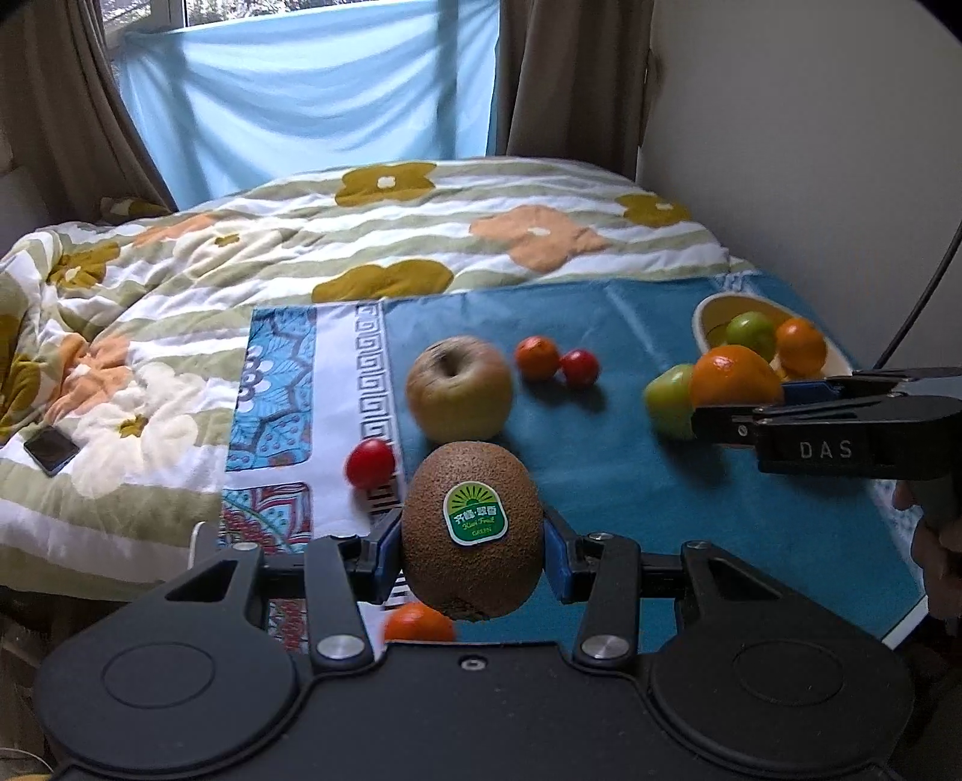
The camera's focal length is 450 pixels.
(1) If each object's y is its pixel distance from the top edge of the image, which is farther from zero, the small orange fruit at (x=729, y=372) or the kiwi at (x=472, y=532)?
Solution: the kiwi
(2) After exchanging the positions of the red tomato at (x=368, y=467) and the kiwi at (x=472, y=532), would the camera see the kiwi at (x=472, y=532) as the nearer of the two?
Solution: no
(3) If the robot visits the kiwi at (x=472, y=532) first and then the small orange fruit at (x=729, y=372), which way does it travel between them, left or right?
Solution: right
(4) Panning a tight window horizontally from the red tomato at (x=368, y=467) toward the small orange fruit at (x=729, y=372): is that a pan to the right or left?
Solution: right
